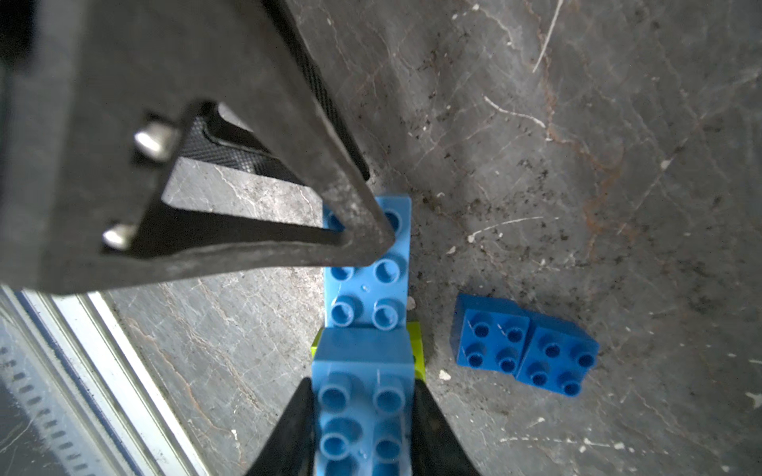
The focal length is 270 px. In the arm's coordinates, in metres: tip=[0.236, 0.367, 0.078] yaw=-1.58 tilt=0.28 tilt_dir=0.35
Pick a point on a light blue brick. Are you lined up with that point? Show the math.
Light blue brick: at (362, 408)
Where the gripper would land: (369, 391)
Offset right in the image ≈ -0.001 m
Offset up in the image ≈ 0.003 m
Image right, in the arm's axes = (cos(yaw), sin(yaw)) = (cos(-1.58), sin(-1.58)) = (-0.009, -1.000)
Image up, in the arm's axes = (-sin(yaw), cos(yaw)) = (1.000, -0.009)
Move = offset right × image right + offset up × image up = -0.001 × (-0.009, -1.000) + 0.003 × (1.000, -0.009) = (0.003, 0.001) m
Goal = tip + move = (0.236, 0.367) + (0.003, 0.001) = (0.239, 0.368) m
Length of the move = √(0.003² + 0.001²) = 0.003 m
Lined up (within 0.02 m)? 0.003 < 0.02, so yes
